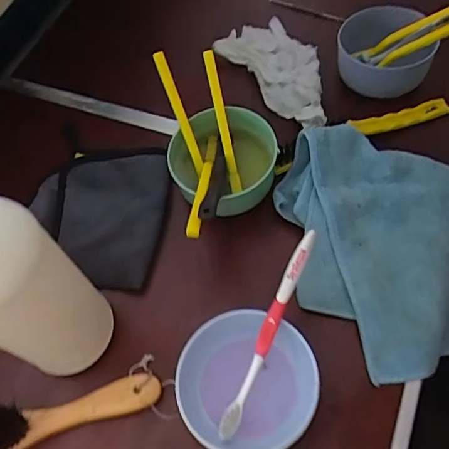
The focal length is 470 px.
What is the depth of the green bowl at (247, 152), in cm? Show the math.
Edges: (227, 105), (226, 216)
Actual size across the view ≈ 12.2 cm
Size in the image = √((227 - 226)² + (216 - 105)²) = 111 px
Depth = focal length · actual size / size in the image = 470 · 12.2 / 111 = 51.7 cm
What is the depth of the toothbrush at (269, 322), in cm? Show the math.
Edges: (307, 231), (222, 440)
Actual size across the view ≈ 18.8 cm
Size in the image = √((307 - 222)² + (440 - 231)²) = 226 px
Depth = focal length · actual size / size in the image = 470 · 18.8 / 226 = 39.1 cm
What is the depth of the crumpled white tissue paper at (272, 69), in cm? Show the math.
Edges: (233, 29), (324, 125)
Actual size across the view ≈ 16.4 cm
Size in the image = √((324 - 233)² + (125 - 29)²) = 132 px
Depth = focal length · actual size / size in the image = 470 · 16.4 / 132 = 58.4 cm
